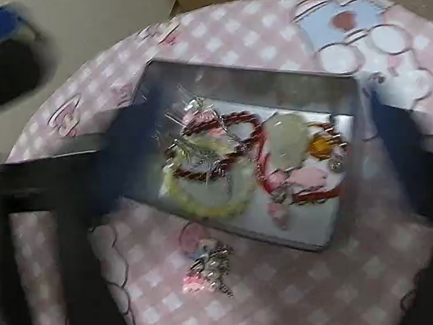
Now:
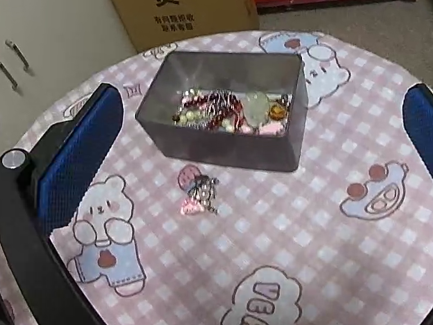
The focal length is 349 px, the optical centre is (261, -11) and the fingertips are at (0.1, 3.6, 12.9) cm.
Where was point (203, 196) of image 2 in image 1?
[212, 270]
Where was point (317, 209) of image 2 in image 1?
[369, 304]
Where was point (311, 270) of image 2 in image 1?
out of view
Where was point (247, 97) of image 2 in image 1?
[276, 117]
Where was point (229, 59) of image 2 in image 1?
[242, 73]
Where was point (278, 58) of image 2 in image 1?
[320, 78]
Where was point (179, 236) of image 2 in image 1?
[183, 316]
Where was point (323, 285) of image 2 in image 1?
out of view
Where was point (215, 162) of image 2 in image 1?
[227, 228]
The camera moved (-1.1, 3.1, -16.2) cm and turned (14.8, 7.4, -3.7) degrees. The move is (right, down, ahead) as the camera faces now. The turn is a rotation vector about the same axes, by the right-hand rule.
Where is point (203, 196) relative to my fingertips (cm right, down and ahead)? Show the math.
Match in image 1: (212, 270)
Lens distortion: too large to triangulate
Depth by eye: about 27.8 cm
Right of the camera: about -5.4 cm
Down from the camera: about 19.1 cm
From the fingertips = (right, down, depth) - fingertips = (-5.4, 19.1, 27.8) - (0.1, 3.6, 12.9) = (-5.5, 15.5, 14.9) cm
Between the fingers? no
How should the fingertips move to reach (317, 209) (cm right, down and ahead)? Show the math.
Match in image 1: (369, 304)
Lens distortion: too large to triangulate
Depth by eye: about 25.0 cm
Right of the camera: about 4.7 cm
Down from the camera: about 18.6 cm
From the fingertips = (right, down, depth) - fingertips = (4.7, 18.6, 25.0) - (0.1, 3.6, 12.9) = (4.6, 15.0, 12.1) cm
Between the fingers? no
